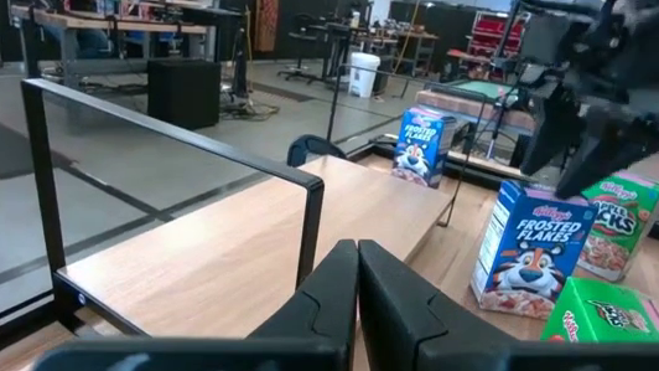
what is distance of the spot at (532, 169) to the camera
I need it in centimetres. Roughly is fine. 39 cm.
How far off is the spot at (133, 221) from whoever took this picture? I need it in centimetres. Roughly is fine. 213 cm.
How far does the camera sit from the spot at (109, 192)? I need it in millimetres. 2382 mm.
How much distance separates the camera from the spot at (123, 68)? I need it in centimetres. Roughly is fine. 360 cm.
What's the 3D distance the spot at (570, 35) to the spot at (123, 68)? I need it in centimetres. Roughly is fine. 400 cm.
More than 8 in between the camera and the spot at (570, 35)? Yes.
